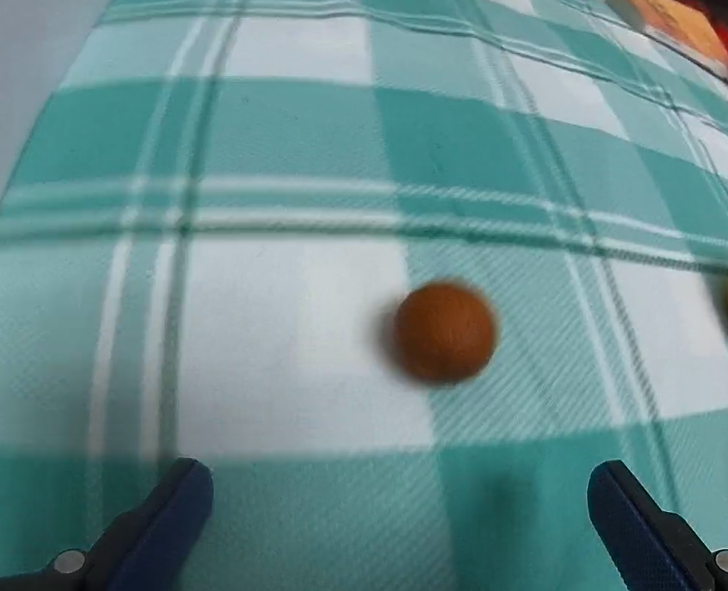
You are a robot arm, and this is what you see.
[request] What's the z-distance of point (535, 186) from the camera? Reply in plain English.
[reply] Point (535, 186) sits 0.204 m from the camera.
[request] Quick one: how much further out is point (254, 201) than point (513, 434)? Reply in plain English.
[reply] How much farther point (254, 201) is than point (513, 434) from the camera: 0.030 m.
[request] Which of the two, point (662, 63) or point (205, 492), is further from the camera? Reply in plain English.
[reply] Between point (662, 63) and point (205, 492), the one lying at greater depth is point (662, 63).
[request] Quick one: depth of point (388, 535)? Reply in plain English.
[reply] The distance between the lens and point (388, 535) is 0.117 m.
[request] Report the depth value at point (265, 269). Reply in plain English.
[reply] Measured from the camera, point (265, 269) is 0.154 m away.
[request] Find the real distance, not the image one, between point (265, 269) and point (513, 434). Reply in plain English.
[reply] The distance of point (265, 269) from point (513, 434) is about 0.099 m.
